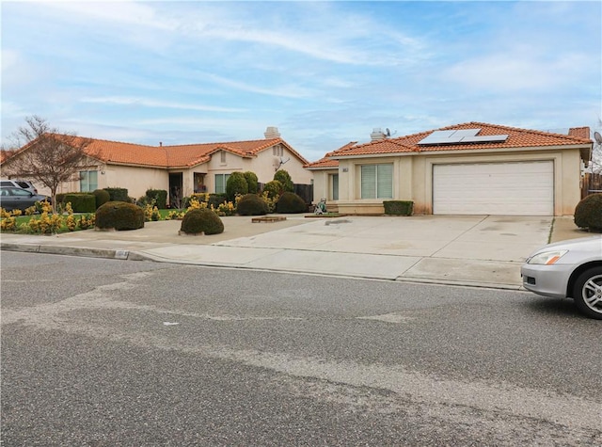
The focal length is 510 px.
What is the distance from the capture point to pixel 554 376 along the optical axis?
4336 millimetres

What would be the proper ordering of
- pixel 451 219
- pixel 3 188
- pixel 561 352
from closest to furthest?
pixel 561 352
pixel 451 219
pixel 3 188

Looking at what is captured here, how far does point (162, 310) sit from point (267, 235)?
29.6 ft

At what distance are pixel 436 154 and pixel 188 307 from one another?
17825 mm

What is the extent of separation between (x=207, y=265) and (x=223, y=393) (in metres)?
7.13

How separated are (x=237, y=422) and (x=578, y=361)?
3.26m

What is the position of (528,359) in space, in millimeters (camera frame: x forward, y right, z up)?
(4770, 2143, -1287)

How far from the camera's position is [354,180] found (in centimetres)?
2447

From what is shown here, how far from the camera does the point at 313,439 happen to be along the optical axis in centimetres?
327

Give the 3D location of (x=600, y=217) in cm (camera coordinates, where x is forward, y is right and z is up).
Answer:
(1410, 836, 16)

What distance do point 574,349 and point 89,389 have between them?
4.55 metres

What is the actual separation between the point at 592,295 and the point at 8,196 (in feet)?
89.2

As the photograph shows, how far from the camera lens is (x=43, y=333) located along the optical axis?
5598 millimetres

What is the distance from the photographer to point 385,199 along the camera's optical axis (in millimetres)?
23672

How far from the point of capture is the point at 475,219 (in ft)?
64.3

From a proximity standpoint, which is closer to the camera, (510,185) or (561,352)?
(561,352)

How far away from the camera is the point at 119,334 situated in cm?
559

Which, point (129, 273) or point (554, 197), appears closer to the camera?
point (129, 273)

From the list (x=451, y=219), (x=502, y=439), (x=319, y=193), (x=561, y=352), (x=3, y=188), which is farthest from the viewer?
(x=319, y=193)

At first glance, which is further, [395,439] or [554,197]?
[554,197]

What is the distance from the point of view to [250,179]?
30.5 meters

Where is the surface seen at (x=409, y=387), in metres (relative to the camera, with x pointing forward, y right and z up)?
(4.14, 0.89, -1.34)

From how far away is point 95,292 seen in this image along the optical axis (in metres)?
7.93
